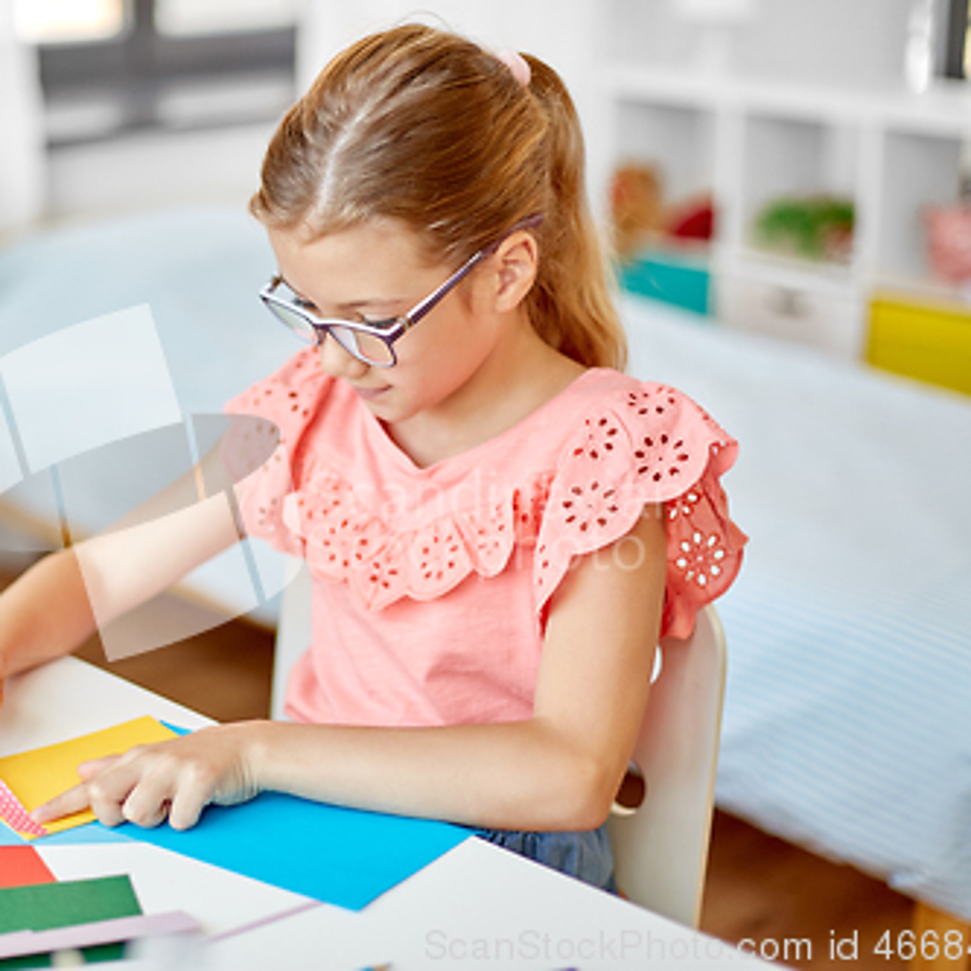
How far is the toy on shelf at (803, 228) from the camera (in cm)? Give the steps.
Endpoints: (753, 221), (853, 234)
Physical span: about 17.9 cm
Span in the image = sqrt((853 - 753)^2 + (234 - 221)^2) = 101 px
Focal length: about 1530 px
Distance = focal length * physical span / span in the image = 1530 * 17.9 / 101 = 271.2 cm
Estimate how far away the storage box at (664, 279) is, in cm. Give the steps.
Endpoints: (620, 267), (710, 290)
Physical span: about 17.6 cm
Span in the image = sqrt((710 - 620)^2 + (290 - 267)^2) = 93 px
Distance = focal length * physical span / span in the image = 1530 * 17.6 / 93 = 289.5 cm
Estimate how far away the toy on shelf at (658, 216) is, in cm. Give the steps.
Endpoints: (610, 211), (714, 211)
Physical span: about 20.4 cm
Span in the image = 714 - 610 = 104 px
Distance = focal length * physical span / span in the image = 1530 * 20.4 / 104 = 300.1 cm
